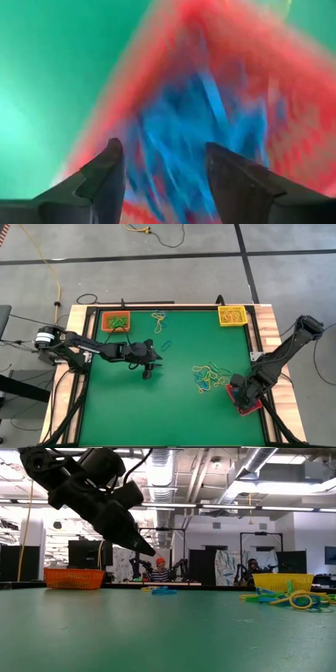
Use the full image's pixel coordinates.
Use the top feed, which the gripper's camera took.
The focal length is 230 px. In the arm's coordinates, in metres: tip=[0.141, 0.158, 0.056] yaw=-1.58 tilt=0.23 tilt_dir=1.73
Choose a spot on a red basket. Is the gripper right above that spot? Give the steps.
Red basket: at (313, 136)
Where the gripper would land: (177, 107)
Offset right in the picture ≈ 0.087 m
Offset up in the picture ≈ -0.013 m
Picture right, in the arm's axes = (cos(yaw), sin(yaw)) = (cos(-1.58), sin(-1.58)) = (-0.009, -1.000)
Picture up, in the arm's axes = (-sin(yaw), cos(yaw)) = (1.000, -0.009)
Move = offset right * picture right + offset up * picture up = 0.087 * (-0.009, -1.000) + (-0.013) * (1.000, -0.009) = (-0.014, -0.087) m
Goal = tip + move = (0.141, 0.158) + (-0.014, -0.087) = (0.127, 0.071) m
Length of the move = sqrt((-0.014)^2 + (-0.087)^2) = 0.088 m
Lined up (within 0.02 m)? 0.088 >= 0.02, so no
